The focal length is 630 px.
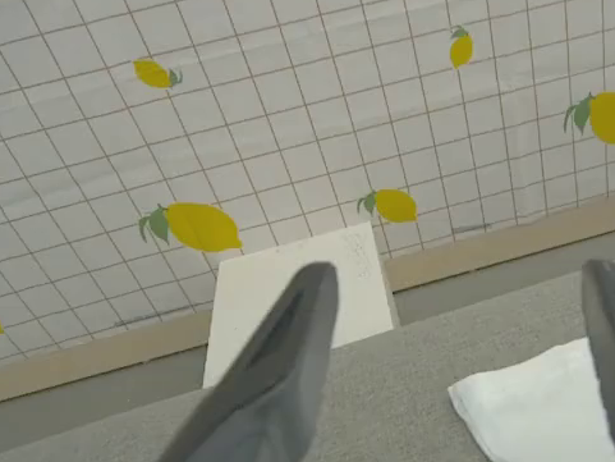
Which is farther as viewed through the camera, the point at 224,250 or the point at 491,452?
the point at 224,250

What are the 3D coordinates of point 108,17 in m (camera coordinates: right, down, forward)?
(-0.211, -0.232, 0.726)

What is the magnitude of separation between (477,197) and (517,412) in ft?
1.985

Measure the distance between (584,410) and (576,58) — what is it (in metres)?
0.609

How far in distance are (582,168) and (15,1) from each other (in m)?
0.720

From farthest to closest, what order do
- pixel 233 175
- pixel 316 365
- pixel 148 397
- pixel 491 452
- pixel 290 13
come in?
pixel 148 397
pixel 233 175
pixel 290 13
pixel 491 452
pixel 316 365

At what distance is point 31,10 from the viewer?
2.363ft

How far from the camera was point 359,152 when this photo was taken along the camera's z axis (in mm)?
827

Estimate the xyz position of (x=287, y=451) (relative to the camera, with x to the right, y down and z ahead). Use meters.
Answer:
(-0.003, 0.030, 0.086)

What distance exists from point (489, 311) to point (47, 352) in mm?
777

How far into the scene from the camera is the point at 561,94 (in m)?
0.786

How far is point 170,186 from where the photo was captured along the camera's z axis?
84.1cm

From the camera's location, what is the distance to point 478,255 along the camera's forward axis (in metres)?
0.923

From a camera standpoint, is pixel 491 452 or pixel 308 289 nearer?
pixel 308 289

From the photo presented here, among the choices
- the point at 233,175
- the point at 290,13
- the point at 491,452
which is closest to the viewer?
the point at 491,452

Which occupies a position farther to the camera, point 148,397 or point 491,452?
point 148,397

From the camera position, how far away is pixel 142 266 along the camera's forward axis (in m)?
0.909

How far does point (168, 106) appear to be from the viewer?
78.3cm

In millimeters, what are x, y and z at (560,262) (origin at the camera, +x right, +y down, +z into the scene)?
(378, 47, 889)

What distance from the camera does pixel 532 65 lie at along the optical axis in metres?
0.766

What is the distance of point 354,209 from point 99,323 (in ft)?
1.312

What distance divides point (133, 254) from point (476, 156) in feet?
1.577

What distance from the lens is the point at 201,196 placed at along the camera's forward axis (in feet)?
2.795
